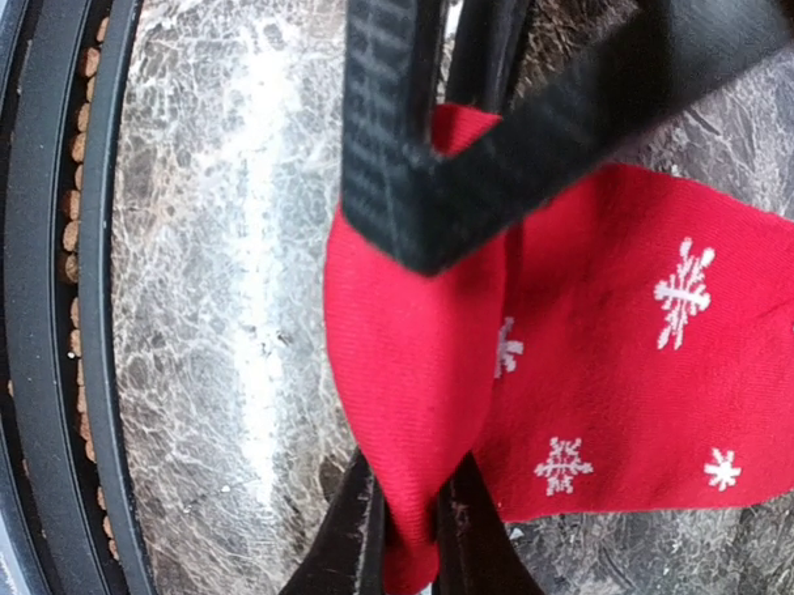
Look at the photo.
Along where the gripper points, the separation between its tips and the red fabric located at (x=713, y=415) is 1 cm.
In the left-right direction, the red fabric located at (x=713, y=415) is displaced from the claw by 8 cm to the right.
